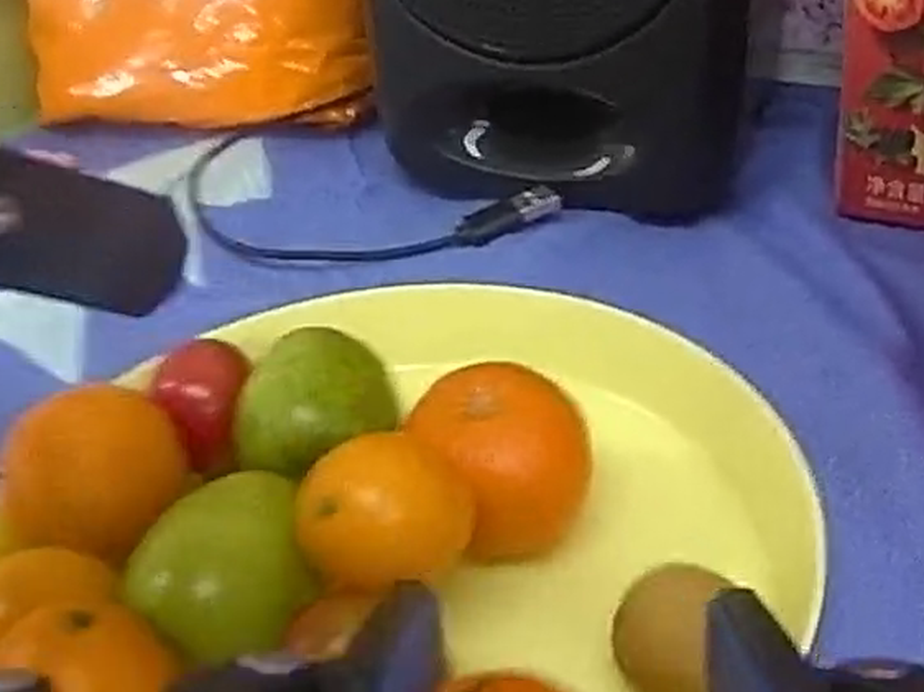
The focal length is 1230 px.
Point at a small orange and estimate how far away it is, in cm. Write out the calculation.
Location: (385, 510)
Opposite edges: (296, 536), (471, 488)
Size in pixels = √((471 − 296)² + (536 − 488)²) = 181 px
Actual size ≈ 3.4 cm
Depth = focal length × actual size ÷ size in pixels = 1230 × 3.4 ÷ 181 = 23.1 cm
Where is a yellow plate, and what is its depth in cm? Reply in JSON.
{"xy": [719, 446], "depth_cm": 27.1}
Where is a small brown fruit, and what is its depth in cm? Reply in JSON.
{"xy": [673, 632], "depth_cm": 21.0}
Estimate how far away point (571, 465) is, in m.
0.246
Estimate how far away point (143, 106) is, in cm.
44.4
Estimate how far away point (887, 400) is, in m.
0.286
